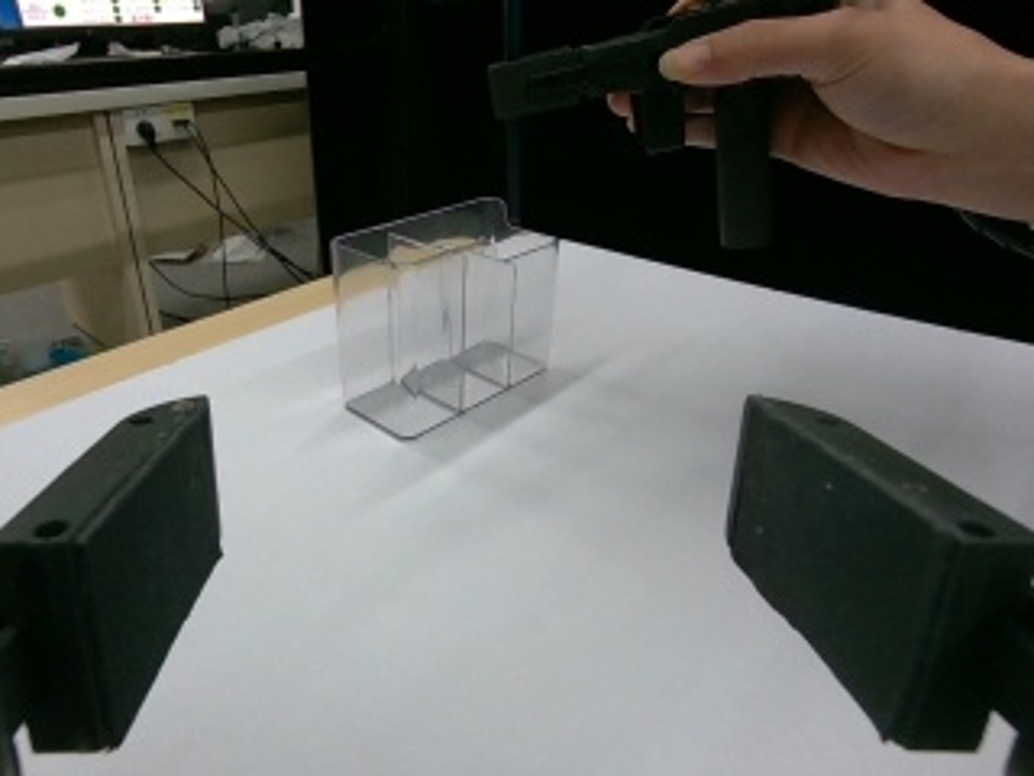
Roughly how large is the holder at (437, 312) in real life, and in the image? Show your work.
True size ≈ 12.5 cm
Edge pixels: (443, 209), (452, 419)
Apparent size = √((452 - 443)² + (419 - 209)²) = 210 px
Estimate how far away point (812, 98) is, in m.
0.308
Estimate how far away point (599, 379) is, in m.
0.442
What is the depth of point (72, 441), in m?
0.388
